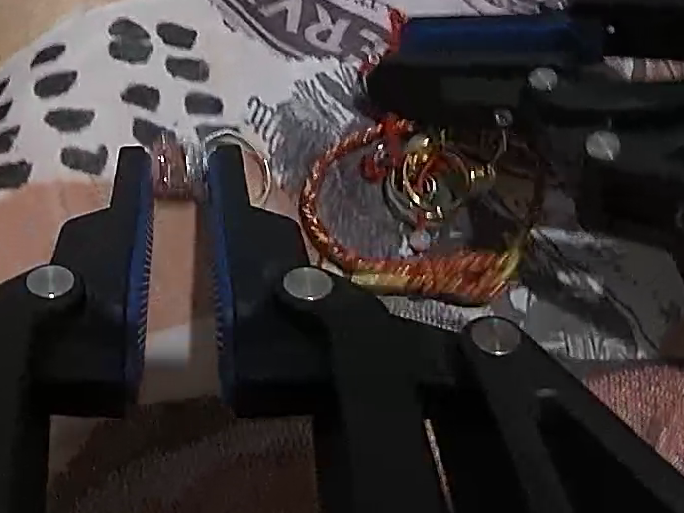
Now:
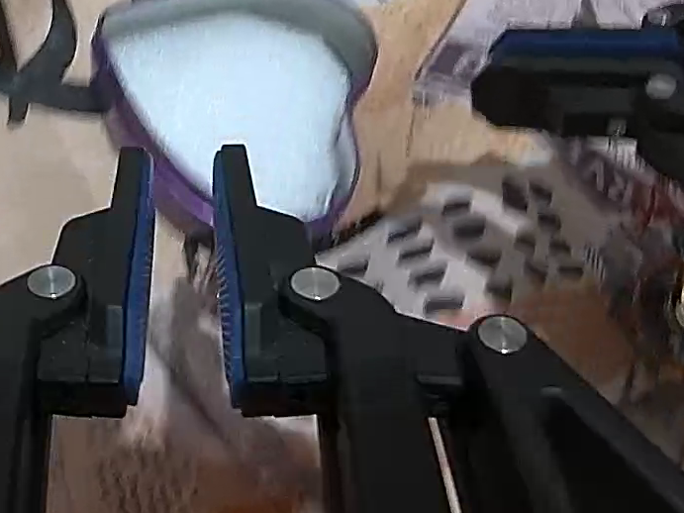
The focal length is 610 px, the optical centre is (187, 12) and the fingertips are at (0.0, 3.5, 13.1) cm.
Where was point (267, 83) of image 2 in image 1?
out of view
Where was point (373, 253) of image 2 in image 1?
out of view
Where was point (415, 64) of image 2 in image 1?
out of view
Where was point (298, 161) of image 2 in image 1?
out of view
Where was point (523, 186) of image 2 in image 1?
[148, 25]
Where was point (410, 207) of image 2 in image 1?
[5, 63]
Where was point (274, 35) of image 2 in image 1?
out of view
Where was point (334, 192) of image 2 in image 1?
out of view
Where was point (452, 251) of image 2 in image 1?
[31, 108]
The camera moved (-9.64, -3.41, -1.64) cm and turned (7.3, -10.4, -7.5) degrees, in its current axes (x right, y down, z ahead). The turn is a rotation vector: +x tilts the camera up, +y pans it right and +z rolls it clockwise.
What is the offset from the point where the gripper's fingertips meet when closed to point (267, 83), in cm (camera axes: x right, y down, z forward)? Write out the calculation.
In image 1: out of view, so can't triangulate
Depth by eye ~ 21.1 cm
Right of the camera = (x - centre x) * depth / focal length = (267 - 187) * 21.1 / 610 = 2.8 cm
Down from the camera = (y - centre y) * depth / focal length = (83 - 12) * 21.1 / 610 = 2.5 cm
From the fingertips = (right, down, depth) - fingertips = (2.8, 2.5, 21.1) - (0.0, 3.5, 13.1) = (2.8, -1.0, 8.0) cm
Between the fingers? no
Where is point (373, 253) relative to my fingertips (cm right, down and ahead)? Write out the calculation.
In image 1: out of view, so can't triangulate
Depth by eye ~ 18.0 cm
Right of the camera ~ 6.0 cm
Down from the camera ~ 7.8 cm
From the fingertips = (right, down, depth) - fingertips = (6.0, 7.8, 18.0) - (0.0, 3.5, 13.1) = (6.0, 4.3, 4.9) cm
Between the fingers? no
